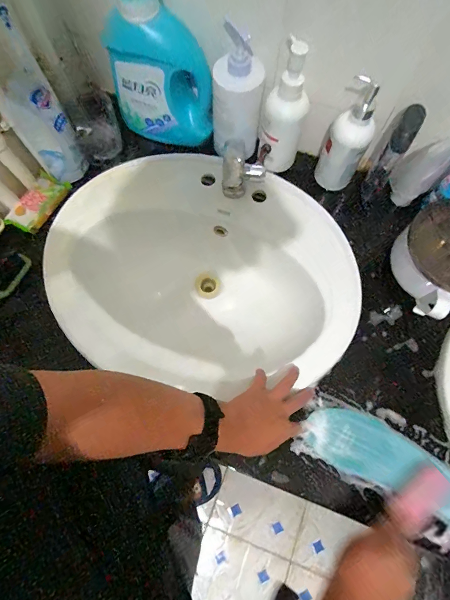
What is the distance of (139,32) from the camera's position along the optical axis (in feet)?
1.647

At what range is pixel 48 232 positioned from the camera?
0.610m

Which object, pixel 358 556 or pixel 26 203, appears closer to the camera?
pixel 358 556

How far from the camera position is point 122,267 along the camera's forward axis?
2.259 ft

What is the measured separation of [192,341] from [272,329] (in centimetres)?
17.5

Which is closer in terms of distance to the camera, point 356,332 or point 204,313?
point 356,332

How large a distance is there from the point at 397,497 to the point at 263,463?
0.195m

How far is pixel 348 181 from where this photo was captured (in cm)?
63.3

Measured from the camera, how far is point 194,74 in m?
0.546

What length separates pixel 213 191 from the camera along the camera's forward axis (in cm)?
64.7

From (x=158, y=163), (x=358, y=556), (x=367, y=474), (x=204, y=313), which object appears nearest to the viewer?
(x=358, y=556)

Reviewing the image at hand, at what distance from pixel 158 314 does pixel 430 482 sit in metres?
0.550

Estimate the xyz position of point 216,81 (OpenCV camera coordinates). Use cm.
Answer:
(-1.3, -34.1, 53.6)

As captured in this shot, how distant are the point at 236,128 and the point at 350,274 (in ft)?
1.011

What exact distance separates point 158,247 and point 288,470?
1.518ft

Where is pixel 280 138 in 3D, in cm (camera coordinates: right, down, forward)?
(9.5, -27.5, 58.4)

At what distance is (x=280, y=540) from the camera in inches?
45.11

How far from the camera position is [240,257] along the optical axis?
70.0cm

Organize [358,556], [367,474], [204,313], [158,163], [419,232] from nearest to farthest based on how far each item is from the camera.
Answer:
[358,556] < [367,474] < [419,232] < [158,163] < [204,313]

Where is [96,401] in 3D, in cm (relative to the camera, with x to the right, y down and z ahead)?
(-11.7, 9.2, 31.1)

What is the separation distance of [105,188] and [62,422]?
467 mm

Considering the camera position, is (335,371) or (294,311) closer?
(335,371)

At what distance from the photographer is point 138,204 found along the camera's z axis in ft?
2.129
